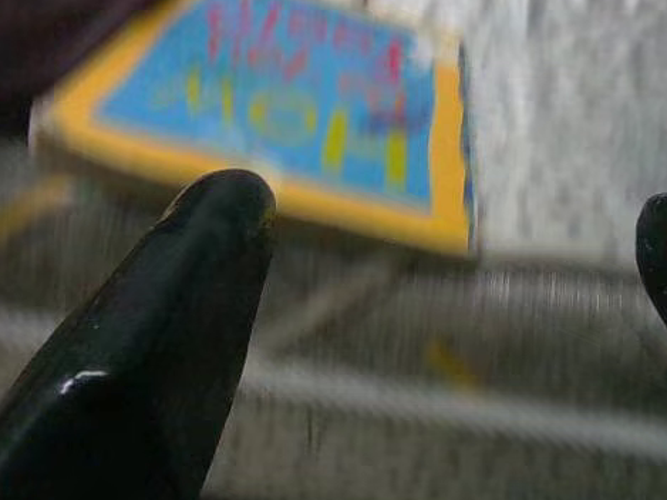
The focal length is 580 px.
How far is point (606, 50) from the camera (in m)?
0.424
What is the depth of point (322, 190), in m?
0.224
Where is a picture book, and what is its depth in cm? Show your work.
Position in the image: (276, 99)
Edges: (106, 47), (467, 138)
Size in pixels = √((467 − 106)² + (138 − 47)²) = 372 px
Real size ≈ 16.6 cm
Distance from the camera = focal length × real size / size in pixels = 580 × 16.6 / 372 = 25.9 cm
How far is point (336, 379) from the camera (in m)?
0.239
